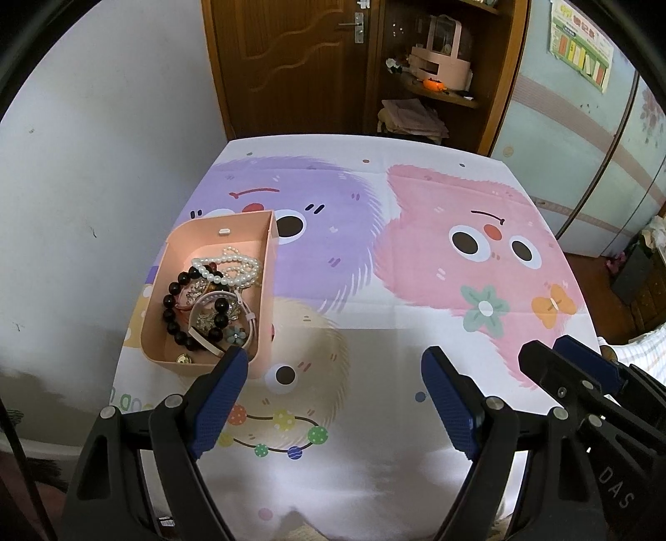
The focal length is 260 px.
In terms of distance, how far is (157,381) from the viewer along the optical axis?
0.21 metres

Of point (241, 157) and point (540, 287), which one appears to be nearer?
point (540, 287)

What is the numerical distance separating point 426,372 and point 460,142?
110.4cm

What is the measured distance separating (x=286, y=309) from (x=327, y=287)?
0.165ft

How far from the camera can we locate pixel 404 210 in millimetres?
349

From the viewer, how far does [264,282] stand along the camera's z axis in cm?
22.6

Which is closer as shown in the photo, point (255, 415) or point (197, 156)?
point (255, 415)

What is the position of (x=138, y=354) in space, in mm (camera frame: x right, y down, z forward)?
(-219, 82, 222)

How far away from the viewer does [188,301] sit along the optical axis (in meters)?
0.25

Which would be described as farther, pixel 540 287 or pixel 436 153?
pixel 436 153

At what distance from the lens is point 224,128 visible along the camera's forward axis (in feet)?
4.13

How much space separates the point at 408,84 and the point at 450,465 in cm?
100.4

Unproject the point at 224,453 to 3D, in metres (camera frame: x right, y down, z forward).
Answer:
(-0.095, 0.152, 0.176)

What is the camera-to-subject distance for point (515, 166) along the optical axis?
0.78 m

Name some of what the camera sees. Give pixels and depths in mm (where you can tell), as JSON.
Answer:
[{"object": "pink tray", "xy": [266, 291], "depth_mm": 233}, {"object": "tangled pearl strand", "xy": [233, 266]}]

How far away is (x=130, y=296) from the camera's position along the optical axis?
69.2 cm

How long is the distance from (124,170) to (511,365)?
1061mm

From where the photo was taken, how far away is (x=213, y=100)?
1045 mm
